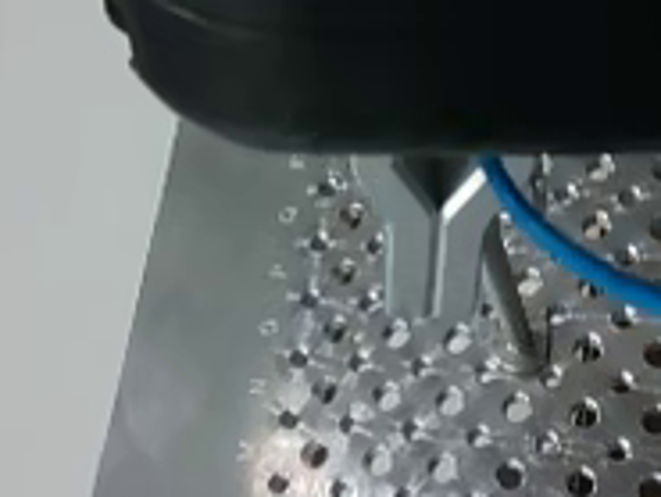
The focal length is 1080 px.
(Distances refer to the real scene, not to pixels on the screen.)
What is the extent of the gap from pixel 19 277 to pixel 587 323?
20.6 centimetres

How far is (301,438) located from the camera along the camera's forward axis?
13.40 inches

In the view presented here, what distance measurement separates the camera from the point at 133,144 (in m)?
0.41

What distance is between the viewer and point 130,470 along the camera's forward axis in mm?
352

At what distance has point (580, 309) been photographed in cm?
33.1

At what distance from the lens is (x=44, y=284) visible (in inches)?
15.63

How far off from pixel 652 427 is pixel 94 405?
0.18m

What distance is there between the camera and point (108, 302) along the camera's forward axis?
0.39 metres

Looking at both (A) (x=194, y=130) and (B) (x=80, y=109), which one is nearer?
(A) (x=194, y=130)

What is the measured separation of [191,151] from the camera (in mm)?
392

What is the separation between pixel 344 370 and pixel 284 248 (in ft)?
0.16

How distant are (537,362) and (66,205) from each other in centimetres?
18.7

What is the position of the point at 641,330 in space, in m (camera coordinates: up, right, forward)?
(-0.025, 0.093, 0.325)

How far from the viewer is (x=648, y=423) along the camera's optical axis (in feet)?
1.05

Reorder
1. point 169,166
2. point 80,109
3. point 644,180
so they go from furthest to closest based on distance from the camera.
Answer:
point 80,109 → point 169,166 → point 644,180

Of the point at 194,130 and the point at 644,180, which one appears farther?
the point at 194,130

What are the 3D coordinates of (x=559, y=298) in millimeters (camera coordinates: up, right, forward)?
(-15, 70, 334)

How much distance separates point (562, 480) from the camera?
1.033ft

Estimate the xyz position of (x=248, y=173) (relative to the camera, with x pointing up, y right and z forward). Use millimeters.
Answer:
(27, -29, 382)

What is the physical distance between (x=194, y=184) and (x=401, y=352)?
3.95 inches

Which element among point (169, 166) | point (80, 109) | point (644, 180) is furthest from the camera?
point (80, 109)

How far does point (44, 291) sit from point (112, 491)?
84 millimetres

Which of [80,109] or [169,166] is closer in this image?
[169,166]
